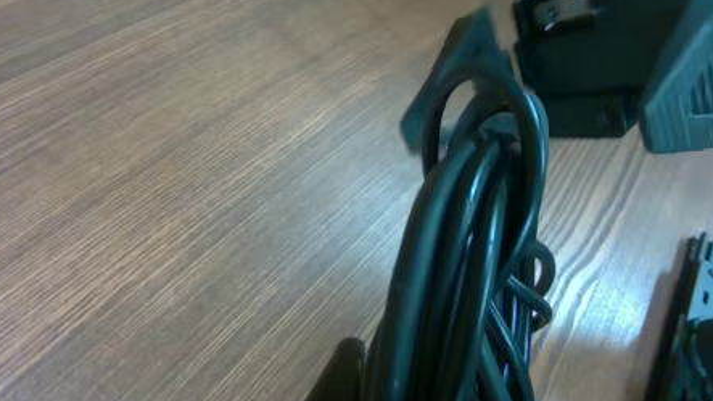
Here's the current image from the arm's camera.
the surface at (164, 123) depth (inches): 14.7
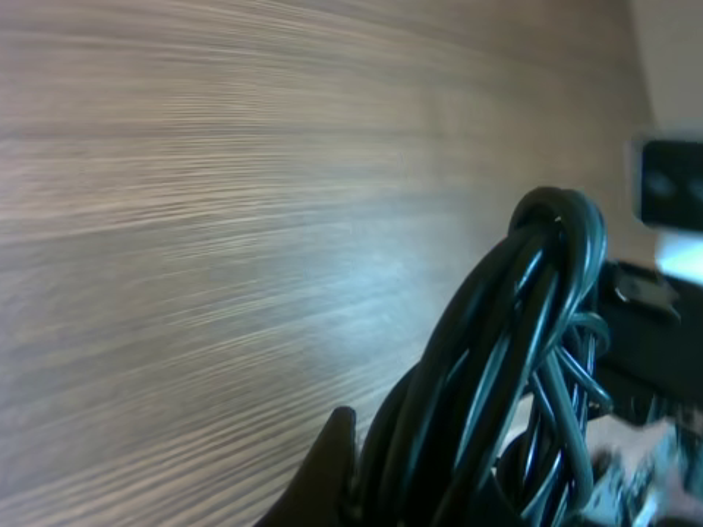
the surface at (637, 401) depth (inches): 7.5
